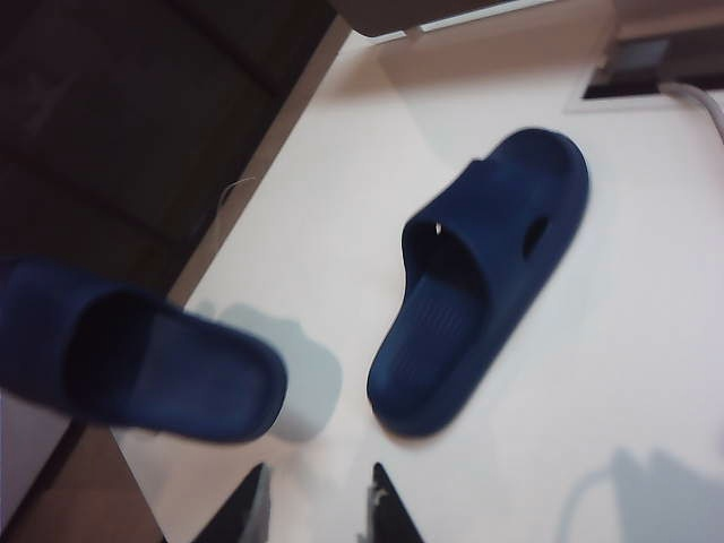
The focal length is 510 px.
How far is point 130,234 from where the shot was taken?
2.931m

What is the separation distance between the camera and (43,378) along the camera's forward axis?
34.0 centimetres

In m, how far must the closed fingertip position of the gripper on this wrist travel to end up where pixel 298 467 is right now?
0.420

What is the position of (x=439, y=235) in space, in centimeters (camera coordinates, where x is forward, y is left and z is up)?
(46.5, -6.4, 3.1)

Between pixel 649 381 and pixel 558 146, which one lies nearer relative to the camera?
pixel 649 381

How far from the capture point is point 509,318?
38.9cm

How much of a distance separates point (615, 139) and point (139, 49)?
2.937m

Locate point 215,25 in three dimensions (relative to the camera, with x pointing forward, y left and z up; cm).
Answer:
(294.4, 87.1, 139.2)

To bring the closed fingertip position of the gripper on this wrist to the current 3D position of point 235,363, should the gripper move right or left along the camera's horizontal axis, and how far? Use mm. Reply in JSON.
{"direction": "left", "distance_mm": 91}

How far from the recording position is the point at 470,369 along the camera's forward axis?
15.06 inches

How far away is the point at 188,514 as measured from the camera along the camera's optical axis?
559 mm

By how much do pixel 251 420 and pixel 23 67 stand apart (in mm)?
2835

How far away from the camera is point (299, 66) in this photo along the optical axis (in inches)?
131.28

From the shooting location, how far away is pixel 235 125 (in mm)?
3165

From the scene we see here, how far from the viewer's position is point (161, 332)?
39.4 centimetres

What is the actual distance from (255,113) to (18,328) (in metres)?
3.087

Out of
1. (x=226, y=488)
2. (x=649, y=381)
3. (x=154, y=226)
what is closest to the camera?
(x=649, y=381)

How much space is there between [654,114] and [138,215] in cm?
295.7

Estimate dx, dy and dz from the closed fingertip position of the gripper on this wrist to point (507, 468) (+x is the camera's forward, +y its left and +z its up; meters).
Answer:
(0.256, -0.104, -0.098)

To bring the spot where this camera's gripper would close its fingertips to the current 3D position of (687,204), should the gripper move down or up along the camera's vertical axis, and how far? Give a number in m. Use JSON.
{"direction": "up", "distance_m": 0.083}

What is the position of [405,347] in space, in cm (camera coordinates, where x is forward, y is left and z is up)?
(43.7, -3.2, -6.6)

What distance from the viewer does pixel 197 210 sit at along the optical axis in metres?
3.130

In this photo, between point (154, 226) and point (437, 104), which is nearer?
point (437, 104)

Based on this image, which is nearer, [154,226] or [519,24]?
[519,24]

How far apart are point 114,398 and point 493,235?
0.996 feet

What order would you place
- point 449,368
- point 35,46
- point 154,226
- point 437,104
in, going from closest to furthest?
point 449,368
point 437,104
point 35,46
point 154,226

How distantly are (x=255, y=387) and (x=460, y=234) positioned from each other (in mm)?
191
